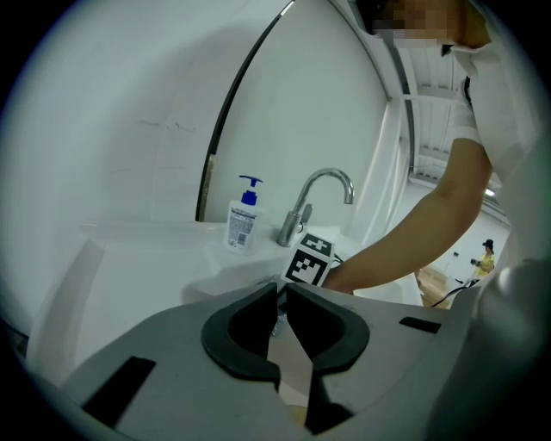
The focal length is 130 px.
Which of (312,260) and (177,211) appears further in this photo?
(177,211)

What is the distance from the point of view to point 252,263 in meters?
0.279

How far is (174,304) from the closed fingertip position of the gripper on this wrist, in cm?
17.7

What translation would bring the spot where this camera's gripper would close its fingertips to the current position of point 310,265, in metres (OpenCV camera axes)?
(0.041, 0.016, 0.076)

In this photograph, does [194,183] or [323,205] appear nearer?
[194,183]

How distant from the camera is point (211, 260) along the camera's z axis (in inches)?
9.57

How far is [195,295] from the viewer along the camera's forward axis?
184 millimetres

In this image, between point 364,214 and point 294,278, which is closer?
point 294,278

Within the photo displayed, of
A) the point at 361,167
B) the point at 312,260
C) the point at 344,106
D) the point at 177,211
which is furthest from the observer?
the point at 361,167

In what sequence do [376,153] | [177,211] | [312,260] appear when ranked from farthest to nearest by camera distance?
[376,153] → [177,211] → [312,260]

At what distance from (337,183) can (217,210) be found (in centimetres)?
74.8

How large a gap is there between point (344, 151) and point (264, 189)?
0.628 m

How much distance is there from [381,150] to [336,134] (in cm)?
102.5

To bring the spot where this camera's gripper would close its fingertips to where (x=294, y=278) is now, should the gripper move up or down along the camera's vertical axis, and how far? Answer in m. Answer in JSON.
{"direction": "down", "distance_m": 0.040}

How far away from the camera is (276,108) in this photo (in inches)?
15.91

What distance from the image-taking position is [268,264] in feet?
1.019

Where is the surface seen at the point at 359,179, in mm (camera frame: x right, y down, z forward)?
(701, -345, 988)

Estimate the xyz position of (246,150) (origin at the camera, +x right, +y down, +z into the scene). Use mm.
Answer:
(-108, -239, 410)

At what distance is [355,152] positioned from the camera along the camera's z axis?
0.825 meters

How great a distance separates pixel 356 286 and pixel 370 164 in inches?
52.64

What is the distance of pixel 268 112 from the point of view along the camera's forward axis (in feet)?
1.294

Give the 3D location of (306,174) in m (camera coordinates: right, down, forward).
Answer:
(0.142, -0.222, 0.612)

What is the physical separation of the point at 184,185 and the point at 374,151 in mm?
1566

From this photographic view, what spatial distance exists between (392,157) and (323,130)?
1.174 m

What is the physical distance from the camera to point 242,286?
263 mm

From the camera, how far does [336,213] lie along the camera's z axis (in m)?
0.921

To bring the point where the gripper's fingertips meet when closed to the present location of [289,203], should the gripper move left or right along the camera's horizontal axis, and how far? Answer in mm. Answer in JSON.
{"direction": "right", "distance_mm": 48}
